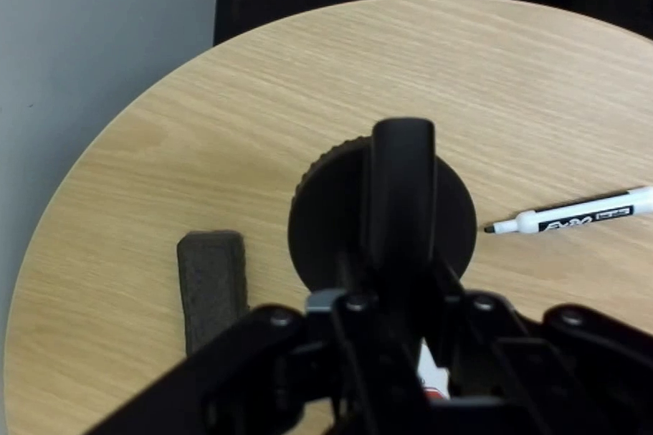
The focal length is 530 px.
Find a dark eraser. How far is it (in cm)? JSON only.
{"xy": [209, 250], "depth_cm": 42.3}
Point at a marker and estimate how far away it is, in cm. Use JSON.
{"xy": [633, 202], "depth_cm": 37.2}
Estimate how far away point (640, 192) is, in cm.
37.3
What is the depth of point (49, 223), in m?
0.469
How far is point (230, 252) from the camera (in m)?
0.422
